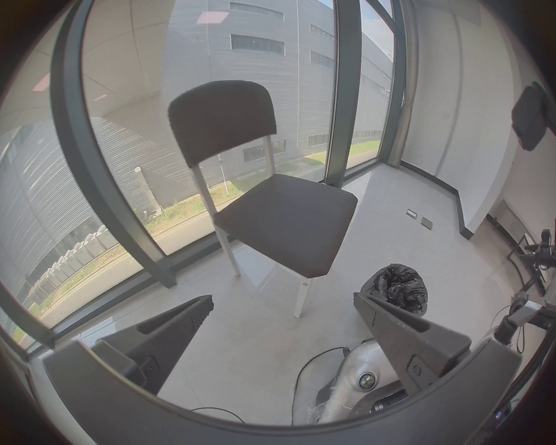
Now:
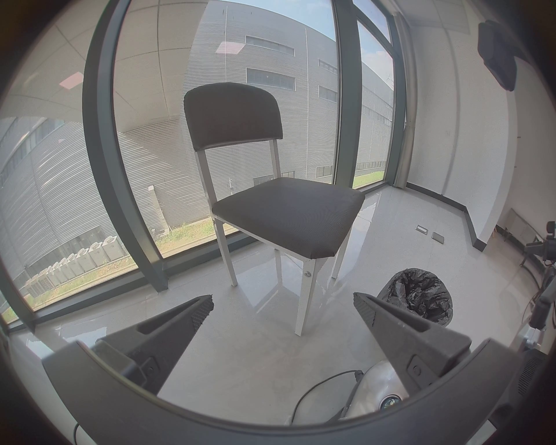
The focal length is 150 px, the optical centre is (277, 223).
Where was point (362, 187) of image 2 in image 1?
[356, 166]
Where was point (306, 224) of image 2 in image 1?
[303, 244]
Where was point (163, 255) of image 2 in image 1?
[166, 252]
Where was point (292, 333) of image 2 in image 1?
[292, 315]
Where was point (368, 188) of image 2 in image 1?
[361, 167]
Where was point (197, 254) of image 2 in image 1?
[199, 248]
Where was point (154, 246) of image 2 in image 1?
[155, 245]
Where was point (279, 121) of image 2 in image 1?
[272, 115]
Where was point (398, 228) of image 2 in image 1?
[389, 212]
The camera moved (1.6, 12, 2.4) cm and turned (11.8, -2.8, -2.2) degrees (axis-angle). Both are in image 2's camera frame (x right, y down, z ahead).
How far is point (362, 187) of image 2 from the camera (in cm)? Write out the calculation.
Same point in image 1: (356, 166)
Lens distortion: too large to triangulate
Depth ~ 169.4 cm
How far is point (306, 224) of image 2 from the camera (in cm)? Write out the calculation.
Same point in image 1: (303, 244)
Lens distortion: small
With the camera's turn undone = (303, 244) rotated by (-11.8, 2.8, 2.2) degrees = (311, 279)
Disparity in y = 279 - 224 = 55 px
Pixels from centre = 279 - 223 = 56 px
Depth = (focal length * move down - pixels from centre * move ahead) / disparity = (150 * 12 - 56 * 2.4) / 55 = (1800 - 134.4) / 55 = 1665.6 / 55 = 30.3 cm
